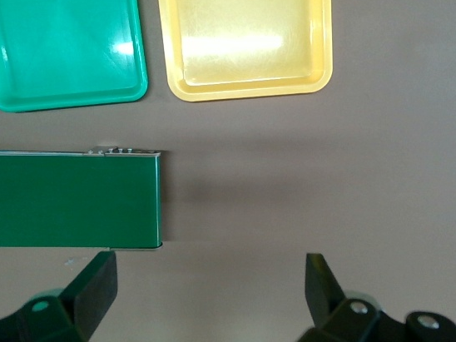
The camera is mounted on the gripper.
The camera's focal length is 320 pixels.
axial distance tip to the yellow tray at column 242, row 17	38 centimeters
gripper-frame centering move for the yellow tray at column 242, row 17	3 centimeters right, 22 centimeters up
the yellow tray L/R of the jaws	right
